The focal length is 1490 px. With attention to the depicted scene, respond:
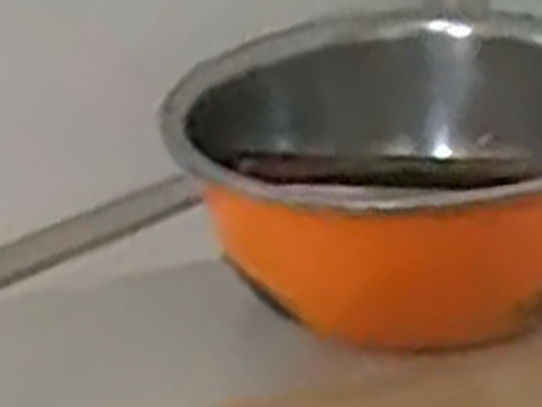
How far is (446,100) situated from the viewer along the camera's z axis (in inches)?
24.20

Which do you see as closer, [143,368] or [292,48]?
[292,48]

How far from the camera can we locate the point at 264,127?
1.973 feet

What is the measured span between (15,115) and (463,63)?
7.38 inches

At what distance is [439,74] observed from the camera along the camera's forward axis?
2.004 feet

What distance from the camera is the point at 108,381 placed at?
26.83 inches

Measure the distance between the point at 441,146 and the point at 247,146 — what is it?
0.263ft

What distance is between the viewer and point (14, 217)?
0.672 metres

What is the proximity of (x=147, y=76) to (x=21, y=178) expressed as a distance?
0.269 feet

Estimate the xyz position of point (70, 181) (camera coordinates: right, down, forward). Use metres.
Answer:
(-0.090, -0.010, 0.690)

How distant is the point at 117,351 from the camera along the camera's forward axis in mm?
679

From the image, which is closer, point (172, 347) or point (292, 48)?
point (292, 48)

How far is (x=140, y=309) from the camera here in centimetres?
67.7

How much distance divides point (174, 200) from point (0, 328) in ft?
0.323

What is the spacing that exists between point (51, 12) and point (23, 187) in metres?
0.086

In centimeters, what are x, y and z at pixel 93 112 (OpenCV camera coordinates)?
(-8.0, -4.1, 68.2)

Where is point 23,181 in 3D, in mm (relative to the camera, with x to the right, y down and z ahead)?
(-107, -10, 660)

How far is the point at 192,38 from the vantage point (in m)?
0.715

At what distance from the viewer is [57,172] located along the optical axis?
67.9cm
